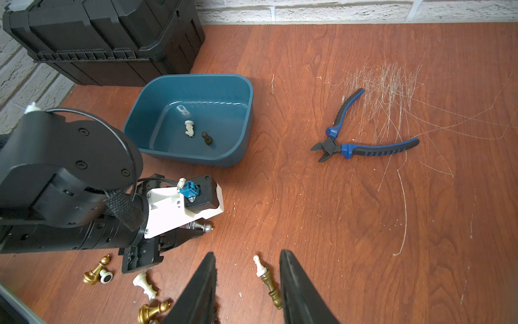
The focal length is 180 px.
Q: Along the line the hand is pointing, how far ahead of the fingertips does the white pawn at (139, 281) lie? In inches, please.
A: 4.3 inches ahead.
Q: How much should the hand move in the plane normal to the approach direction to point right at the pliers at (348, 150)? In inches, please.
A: The in-plane displacement from the gripper axis to the pliers at (348, 150) amounts to 5.8 inches right and 1.0 inches down.
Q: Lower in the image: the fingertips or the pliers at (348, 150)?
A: In the image, the fingertips appear lower than the pliers at (348, 150).
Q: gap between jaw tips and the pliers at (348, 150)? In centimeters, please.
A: Roughly 24.6 centimeters.
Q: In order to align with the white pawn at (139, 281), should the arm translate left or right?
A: For the white pawn at (139, 281), it's left.
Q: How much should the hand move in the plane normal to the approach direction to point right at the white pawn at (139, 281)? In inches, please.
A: Move the gripper 6.9 inches left and 7.8 inches down.
